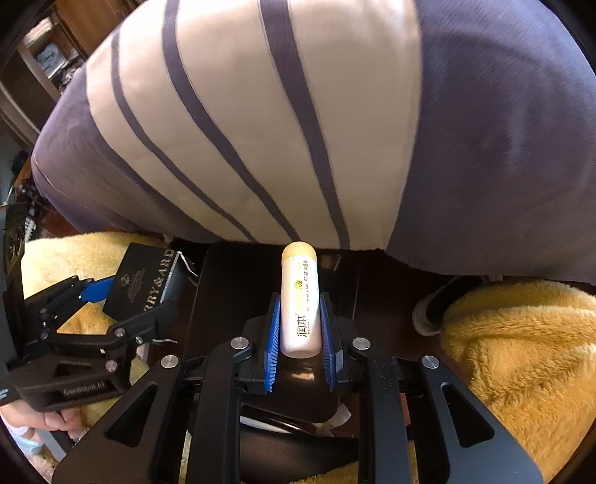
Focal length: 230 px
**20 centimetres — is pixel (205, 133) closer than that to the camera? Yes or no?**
yes

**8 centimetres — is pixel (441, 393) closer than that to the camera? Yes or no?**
yes

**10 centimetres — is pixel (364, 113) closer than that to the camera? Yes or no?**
yes

